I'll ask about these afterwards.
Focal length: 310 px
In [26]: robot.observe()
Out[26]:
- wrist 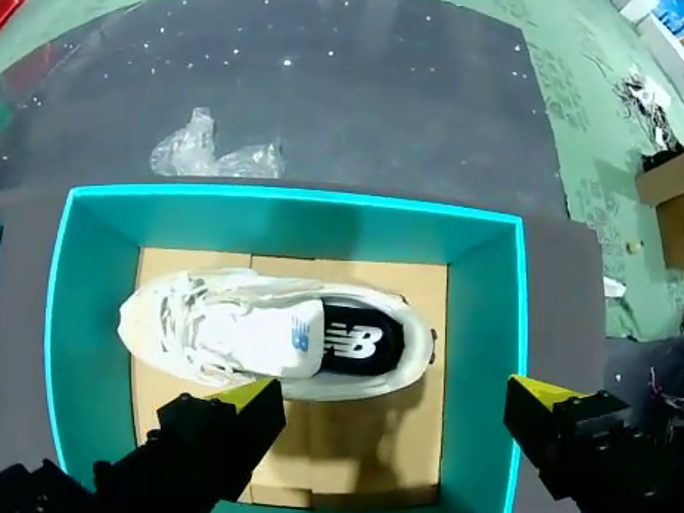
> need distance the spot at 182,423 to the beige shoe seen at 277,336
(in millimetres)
157 mm
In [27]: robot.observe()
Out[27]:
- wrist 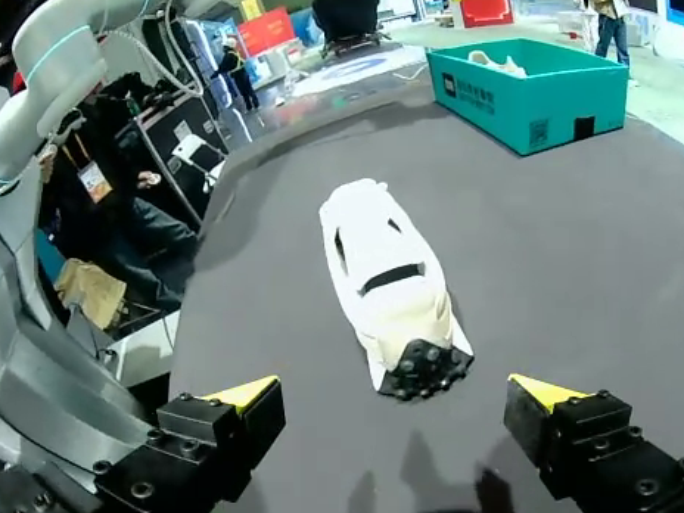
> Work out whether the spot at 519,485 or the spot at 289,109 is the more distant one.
the spot at 289,109
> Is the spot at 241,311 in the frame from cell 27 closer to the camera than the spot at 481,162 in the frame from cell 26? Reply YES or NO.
YES
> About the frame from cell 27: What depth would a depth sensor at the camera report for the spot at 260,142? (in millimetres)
936 mm
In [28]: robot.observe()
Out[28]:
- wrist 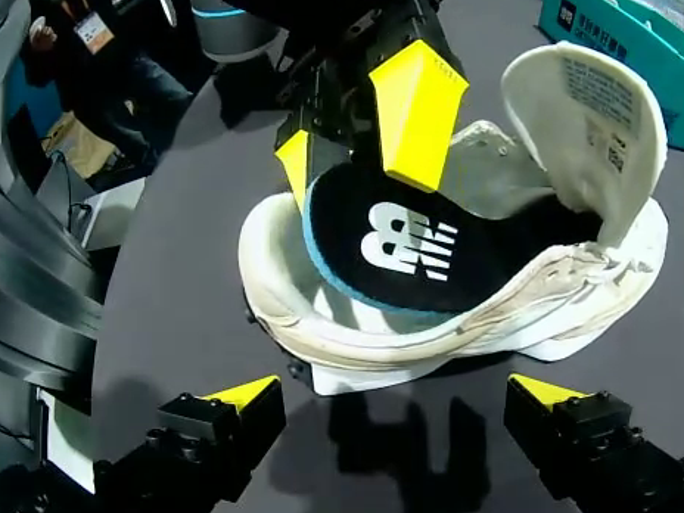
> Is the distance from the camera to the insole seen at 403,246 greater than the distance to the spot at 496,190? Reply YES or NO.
NO
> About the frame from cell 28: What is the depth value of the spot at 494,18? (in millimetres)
434 mm
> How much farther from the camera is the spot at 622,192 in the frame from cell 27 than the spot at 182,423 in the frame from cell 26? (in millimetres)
238 mm
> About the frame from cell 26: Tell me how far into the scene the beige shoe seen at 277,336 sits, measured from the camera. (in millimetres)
227 mm
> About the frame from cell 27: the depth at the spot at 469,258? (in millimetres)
337 mm
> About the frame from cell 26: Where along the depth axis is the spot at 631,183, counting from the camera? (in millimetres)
1355 mm
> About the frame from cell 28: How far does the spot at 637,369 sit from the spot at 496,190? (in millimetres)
178 mm
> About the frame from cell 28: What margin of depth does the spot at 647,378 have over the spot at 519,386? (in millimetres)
46 mm
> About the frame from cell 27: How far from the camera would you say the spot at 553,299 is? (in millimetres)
260 mm
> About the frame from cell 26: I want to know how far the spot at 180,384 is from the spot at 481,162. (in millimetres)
1387 mm
